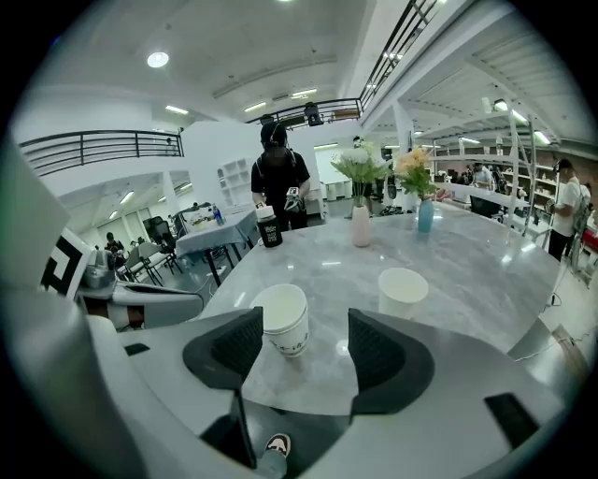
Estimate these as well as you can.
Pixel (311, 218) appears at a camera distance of 3.52 m.
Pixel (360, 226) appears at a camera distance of 0.41 m.
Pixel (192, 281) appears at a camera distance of 1.93 m.
